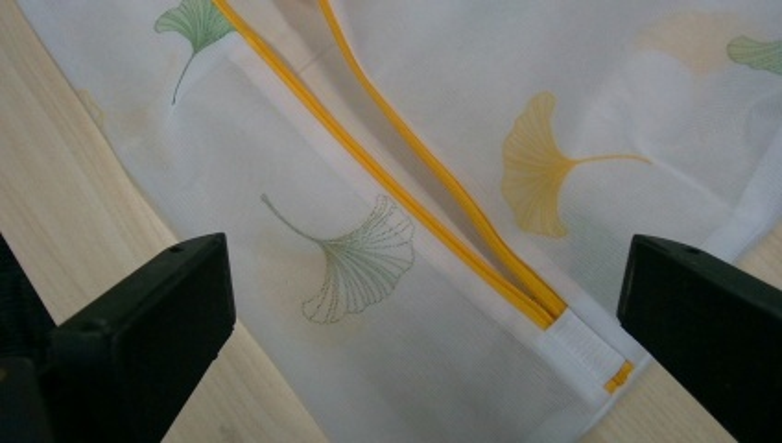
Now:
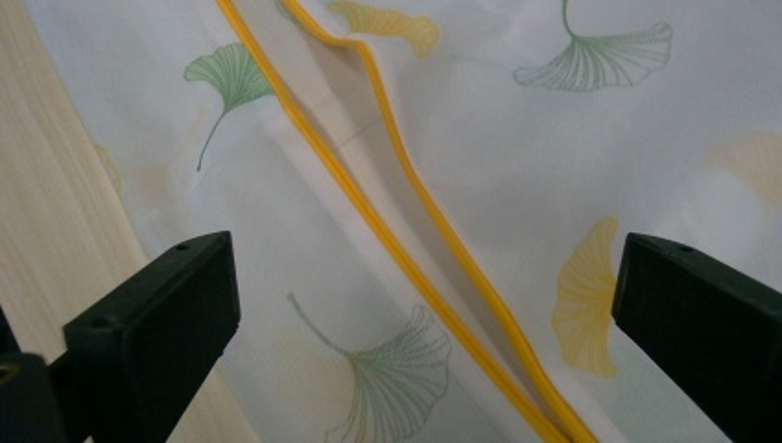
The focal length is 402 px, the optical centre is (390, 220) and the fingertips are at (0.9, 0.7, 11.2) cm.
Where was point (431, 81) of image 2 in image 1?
[376, 3]
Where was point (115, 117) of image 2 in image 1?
[96, 71]
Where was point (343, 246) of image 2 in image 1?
[308, 151]
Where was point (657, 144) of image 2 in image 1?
[588, 31]
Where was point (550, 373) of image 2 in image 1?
[508, 241]
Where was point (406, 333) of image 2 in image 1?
[372, 220]
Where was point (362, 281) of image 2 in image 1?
[328, 181]
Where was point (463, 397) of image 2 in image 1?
[428, 269]
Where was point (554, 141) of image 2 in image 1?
[491, 37]
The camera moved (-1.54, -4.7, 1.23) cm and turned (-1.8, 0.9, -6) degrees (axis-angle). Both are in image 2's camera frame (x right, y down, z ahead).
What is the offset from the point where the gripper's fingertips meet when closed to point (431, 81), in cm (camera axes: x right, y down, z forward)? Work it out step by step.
In image 1: (376, 3)
Lens distortion: small
Corrected for the turn = (376, 3) rotated by (1.8, -0.9, 6) degrees = (393, -14)
Parallax in y = -14 − 81 = -95 px
Pixels from centre = -14 − 220 = -234 px
Depth = (focal length × move down − pixels from centre × move ahead) ÷ parallax = (402 × (-4.7) − (-234) × 1.23) ÷ (-95) = (-1889.4 − (-287.82)) ÷ (-95) = -1601.58 ÷ (-95) = 16.9 cm
Right of the camera = (x − centre x) × depth ÷ focal length = (431 − 390) × 16.9 ÷ 402 = 1.7 cm
Down from the camera = (y − centre y) × depth ÷ focal length = (81 − 220) × 16.9 ÷ 402 = -5.8 cm
From the fingertips = (right, down, depth) − fingertips = (1.7, -5.8, 16.9) − (0.9, 0.7, 11.2) = (0.8, -6.5, 5.7) cm
Between the fingers? no
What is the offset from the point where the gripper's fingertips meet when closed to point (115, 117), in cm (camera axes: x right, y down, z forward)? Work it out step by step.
In image 1: (96, 71)
Lens distortion: small
Corrected for the turn = (96, 71) rotated by (1.8, -0.9, 6) degrees = (100, 23)
Parallax in y = 23 − 117 = -94 px
Pixels from centre = 23 − 220 = -197 px
Depth = (focal length × move down − pixels from centre × move ahead) ÷ parallax = (402 × (-4.7) − (-197) × 1.23) ÷ (-94) = (-1889.4 − (-242.31)) ÷ (-94) = -1647.09 ÷ (-94) = 17.5 cm
Right of the camera ≈ -12.1 cm
Down from the camera ≈ -4.6 cm
From the fingertips = (right, down, depth) − fingertips = (-12.1, -4.6, 17.5) − (0.9, 0.7, 11.2) = (-13.0, -5.3, 6.3) cm
Between the fingers? no
